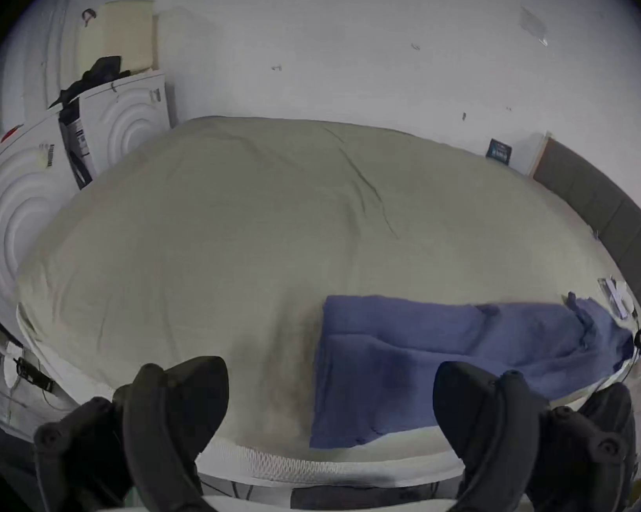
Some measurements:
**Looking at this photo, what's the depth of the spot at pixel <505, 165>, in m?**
0.925m

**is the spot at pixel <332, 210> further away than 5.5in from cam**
yes

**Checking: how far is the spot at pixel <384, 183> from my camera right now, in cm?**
43.6cm

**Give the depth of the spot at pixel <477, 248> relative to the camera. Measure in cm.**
31.6cm

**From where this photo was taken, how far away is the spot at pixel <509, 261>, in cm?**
30.2cm

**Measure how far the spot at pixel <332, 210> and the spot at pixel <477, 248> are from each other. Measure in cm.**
25.6cm

